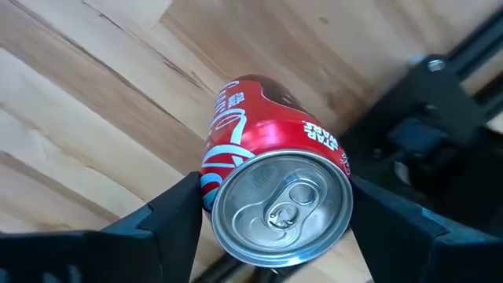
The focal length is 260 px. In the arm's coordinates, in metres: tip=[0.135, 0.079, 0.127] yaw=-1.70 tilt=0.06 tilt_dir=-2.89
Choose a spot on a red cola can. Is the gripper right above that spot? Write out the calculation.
Red cola can: at (270, 189)
Going straight down, the gripper lands at: (281, 184)
Offset right in the image: about -0.006 m
Offset up in the image: about 0.008 m
Image right, in the arm's axes = (cos(yaw), sin(yaw)) = (cos(-1.70), sin(-1.70)) = (-0.129, -0.992)
Image up, in the arm's axes = (-sin(yaw), cos(yaw)) = (0.992, -0.129)
Move = offset right * image right + offset up * image up = -0.006 * (-0.129, -0.992) + 0.008 * (0.992, -0.129) = (0.009, 0.005) m
Target = tip + move = (0.135, 0.079) + (0.009, 0.005) = (0.144, 0.084) m
Distance to move = sqrt(0.009^2 + 0.005^2) = 0.010 m
Lined up (within 0.02 m)? 0.010 < 0.02, so yes
